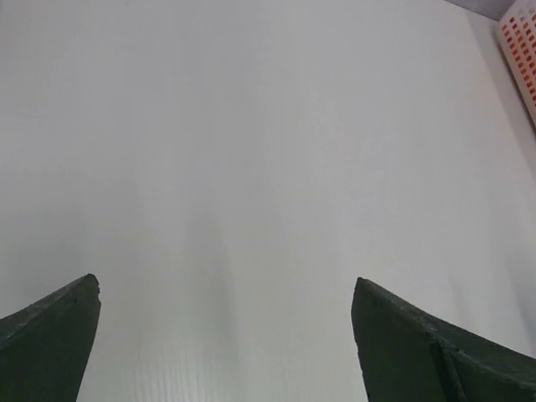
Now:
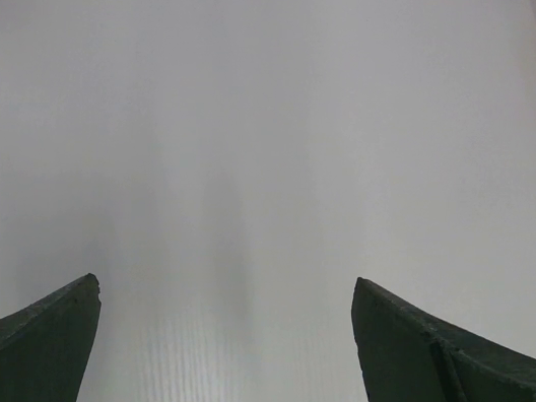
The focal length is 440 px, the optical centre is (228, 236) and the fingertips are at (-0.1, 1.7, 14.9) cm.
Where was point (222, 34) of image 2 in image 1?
[193, 74]
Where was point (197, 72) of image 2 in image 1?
[171, 109]
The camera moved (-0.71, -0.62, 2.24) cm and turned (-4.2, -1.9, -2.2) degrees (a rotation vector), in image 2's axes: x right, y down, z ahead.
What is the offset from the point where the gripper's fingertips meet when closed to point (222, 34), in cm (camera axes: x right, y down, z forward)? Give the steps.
Same point in image 1: (193, 74)
Lens distortion: small
Corrected for the turn = (193, 74) rotated by (4.2, 1.9, 2.2) degrees = (214, 36)
Shift in x = 214 - 222 = -8 px, too small to triangulate
Depth: about 34.2 cm
Right of the camera: about -0.4 cm
Down from the camera: about -15.9 cm
From the fingertips = (right, down, depth) - fingertips = (-0.4, -15.9, 34.2) - (-0.1, 1.7, 14.9) = (-0.3, -17.6, 19.3) cm
Is that point where the fingertips would close? no
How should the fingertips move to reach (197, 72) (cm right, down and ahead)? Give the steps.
Same point in image 1: (171, 109)
Lens distortion: small
Corrected for the turn = (171, 109) rotated by (4.2, 1.9, 2.2) degrees = (190, 72)
Shift in x = 190 - 197 = -7 px, too small to triangulate
Depth: about 32.5 cm
Right of the camera = (x - centre x) * depth / focal length = (197 - 228) * 32.5 / 440 = -2.3 cm
Down from the camera = (y - centre y) * depth / focal length = (72 - 236) * 32.5 / 440 = -12.1 cm
From the fingertips = (right, down, depth) - fingertips = (-2.3, -12.1, 32.5) - (-0.1, 1.7, 14.9) = (-2.2, -13.8, 17.6) cm
Is that point where the fingertips would close? no
